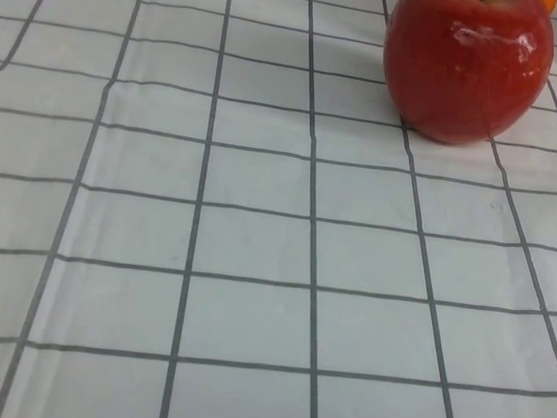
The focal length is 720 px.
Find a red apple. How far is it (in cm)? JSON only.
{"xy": [466, 59], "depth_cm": 30.2}
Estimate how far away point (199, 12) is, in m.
0.375
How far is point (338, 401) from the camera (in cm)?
22.6
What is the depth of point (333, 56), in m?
0.374
